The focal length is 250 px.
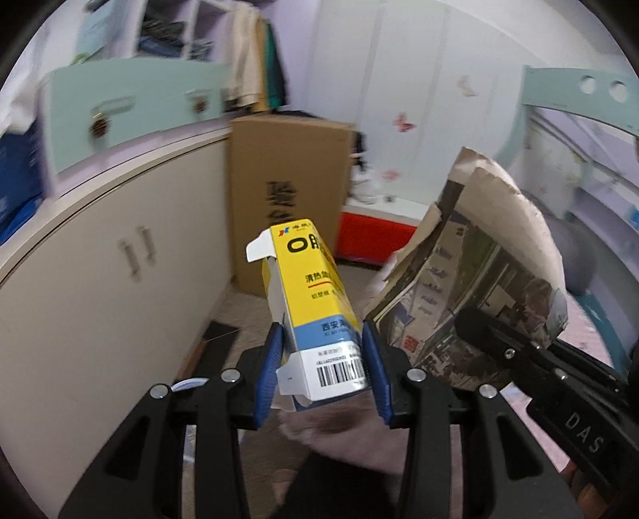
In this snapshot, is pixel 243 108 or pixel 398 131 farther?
pixel 398 131

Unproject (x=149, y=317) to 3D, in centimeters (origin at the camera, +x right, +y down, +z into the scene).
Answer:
(-48.3, 14.3, 55.9)

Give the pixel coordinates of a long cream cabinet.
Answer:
(108, 256)

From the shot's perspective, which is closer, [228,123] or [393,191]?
[228,123]

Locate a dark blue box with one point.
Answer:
[18, 180]

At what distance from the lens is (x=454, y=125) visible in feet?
3.801

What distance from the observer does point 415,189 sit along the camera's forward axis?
57.33 inches

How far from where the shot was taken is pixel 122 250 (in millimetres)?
423

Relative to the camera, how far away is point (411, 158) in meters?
1.343

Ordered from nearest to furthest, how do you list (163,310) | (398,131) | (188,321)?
(163,310), (188,321), (398,131)

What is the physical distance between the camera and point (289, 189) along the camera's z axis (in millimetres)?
852

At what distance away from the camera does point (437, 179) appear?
138.6cm

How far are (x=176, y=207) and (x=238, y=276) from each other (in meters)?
0.573

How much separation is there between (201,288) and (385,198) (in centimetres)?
114.1

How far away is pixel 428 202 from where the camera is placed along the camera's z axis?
1.485 metres

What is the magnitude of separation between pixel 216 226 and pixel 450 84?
1.503 metres

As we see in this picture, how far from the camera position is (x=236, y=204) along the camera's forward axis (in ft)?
2.992

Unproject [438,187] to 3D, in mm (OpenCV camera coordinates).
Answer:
(764, -519, 1414)

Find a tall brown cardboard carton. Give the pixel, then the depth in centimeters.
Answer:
(288, 192), 85.9 centimeters

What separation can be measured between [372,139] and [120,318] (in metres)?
1.477
